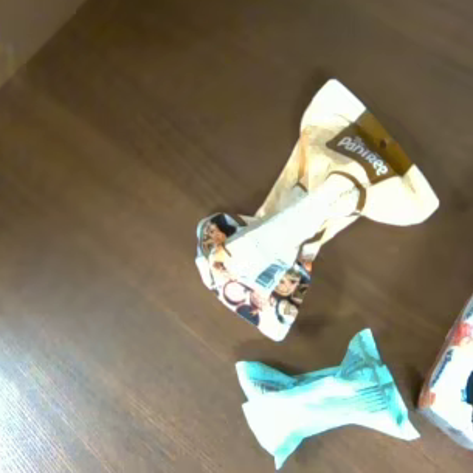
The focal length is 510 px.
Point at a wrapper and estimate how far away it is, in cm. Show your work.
Position in the image: (351, 179)
Opposite edges: (223, 304), (390, 137)
Span in pixels = √((390 − 223)² + (304 − 137)²) = 236 px
Real span ≈ 20.9 cm
Depth = focal length × real span / span in pixels = 510 × 20.9 / 236 = 45.2 cm
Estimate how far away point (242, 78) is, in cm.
53.8
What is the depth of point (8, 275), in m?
0.49
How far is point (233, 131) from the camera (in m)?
0.52
